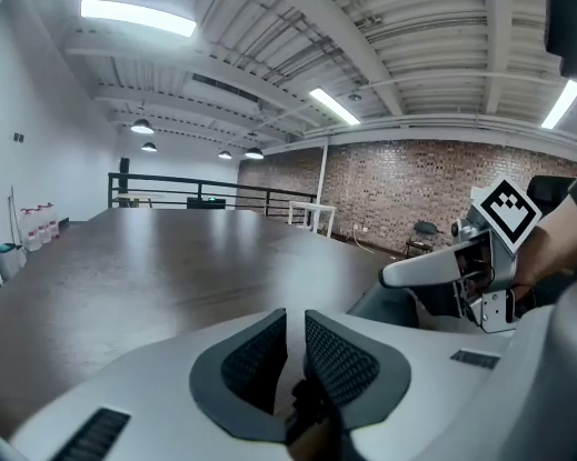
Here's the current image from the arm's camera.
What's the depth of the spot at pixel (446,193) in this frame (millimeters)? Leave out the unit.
2381
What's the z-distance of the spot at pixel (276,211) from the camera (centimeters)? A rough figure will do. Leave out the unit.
534
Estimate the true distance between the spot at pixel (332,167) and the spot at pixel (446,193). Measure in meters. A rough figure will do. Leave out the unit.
2.83
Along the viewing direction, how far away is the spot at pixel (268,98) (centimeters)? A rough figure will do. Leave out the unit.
283
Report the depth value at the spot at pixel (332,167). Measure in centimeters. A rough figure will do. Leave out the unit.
432
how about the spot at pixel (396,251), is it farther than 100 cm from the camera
yes
